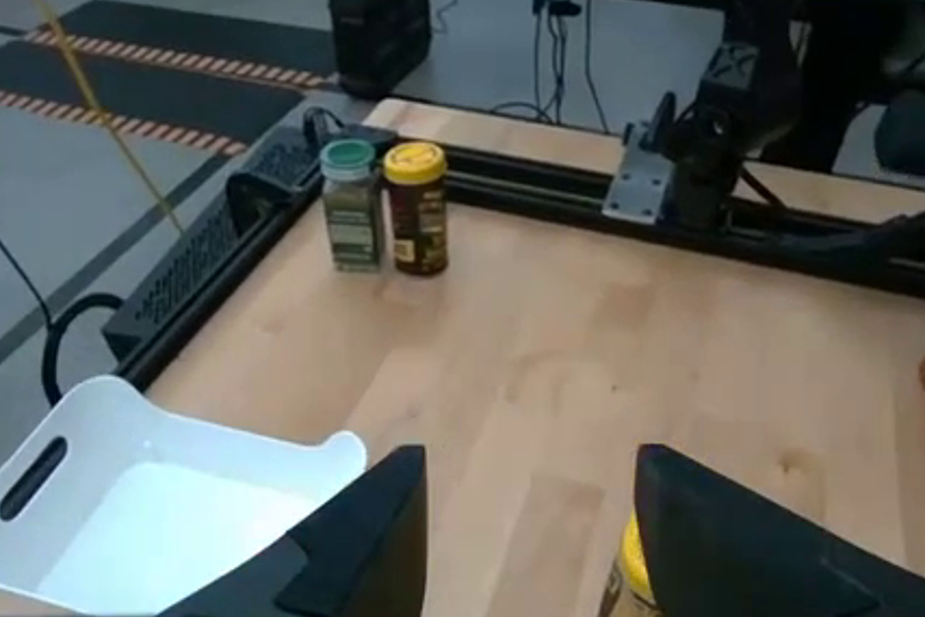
- How much should the end effector move right or left, up or down, and forward or back to get to the white tray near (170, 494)?
- 20.6 cm left, 18.5 cm down, 31.0 cm forward.
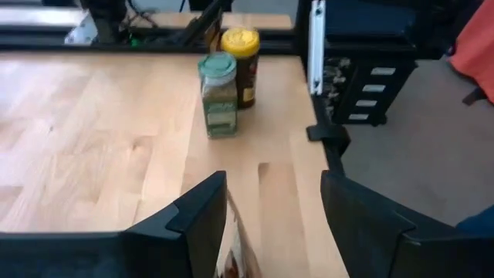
- How much should the end effector move right or left, up or down, and forward or back to get to the yellow-lidded jar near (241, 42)?
- 2.1 cm left, 6.5 cm up, 24.1 cm forward.
